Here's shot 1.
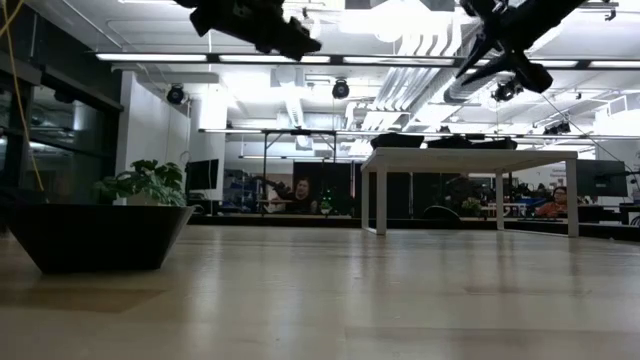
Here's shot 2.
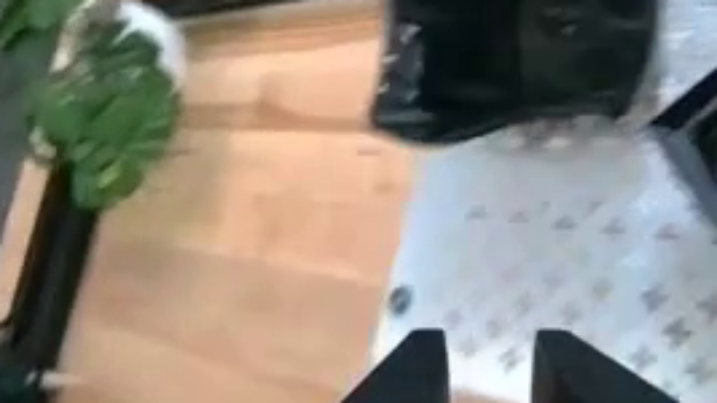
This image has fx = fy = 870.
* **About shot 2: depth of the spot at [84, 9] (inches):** 25.2
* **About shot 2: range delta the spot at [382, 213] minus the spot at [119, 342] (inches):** -6.7
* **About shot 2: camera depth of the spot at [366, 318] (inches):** 19.2
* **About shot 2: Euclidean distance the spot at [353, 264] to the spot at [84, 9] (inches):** 11.5
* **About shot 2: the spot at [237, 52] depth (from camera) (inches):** 25.8
